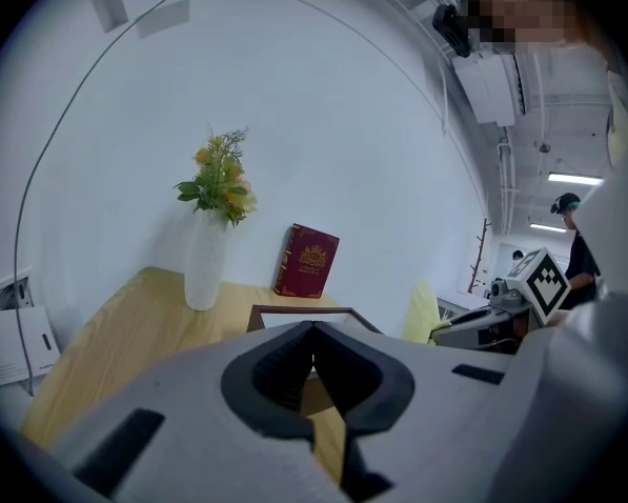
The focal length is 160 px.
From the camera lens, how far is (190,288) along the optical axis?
0.256 metres

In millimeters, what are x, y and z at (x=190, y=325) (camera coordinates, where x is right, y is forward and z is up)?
(-219, 227, -136)

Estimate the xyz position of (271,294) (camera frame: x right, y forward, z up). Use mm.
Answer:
(-128, 467, -131)

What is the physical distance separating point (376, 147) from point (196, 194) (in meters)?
0.672

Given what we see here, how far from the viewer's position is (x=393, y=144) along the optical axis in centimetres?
61.5

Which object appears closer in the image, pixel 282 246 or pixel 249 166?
pixel 249 166

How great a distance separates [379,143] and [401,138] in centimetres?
20.1

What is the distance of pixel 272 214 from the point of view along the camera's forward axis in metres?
0.456

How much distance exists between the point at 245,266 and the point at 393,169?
2.424 ft

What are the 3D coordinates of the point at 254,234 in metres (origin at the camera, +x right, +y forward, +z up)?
(-0.176, 0.444, 0.050)

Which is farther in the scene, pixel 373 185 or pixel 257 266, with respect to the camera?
pixel 373 185

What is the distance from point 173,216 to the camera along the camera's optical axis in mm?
327

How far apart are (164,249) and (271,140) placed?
436 millimetres

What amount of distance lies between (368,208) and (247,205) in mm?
480

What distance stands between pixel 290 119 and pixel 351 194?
1.089ft

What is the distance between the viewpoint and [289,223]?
48.4cm

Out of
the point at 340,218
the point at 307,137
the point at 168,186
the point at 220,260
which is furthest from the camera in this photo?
the point at 340,218

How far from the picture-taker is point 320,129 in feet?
1.490

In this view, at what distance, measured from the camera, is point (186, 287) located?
0.258 metres

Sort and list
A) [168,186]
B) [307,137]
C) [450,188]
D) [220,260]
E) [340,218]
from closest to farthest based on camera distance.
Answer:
[220,260] < [168,186] < [307,137] < [340,218] < [450,188]

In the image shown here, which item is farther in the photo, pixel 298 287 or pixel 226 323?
pixel 298 287

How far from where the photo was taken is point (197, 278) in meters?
0.252

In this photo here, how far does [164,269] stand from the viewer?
34.0 cm
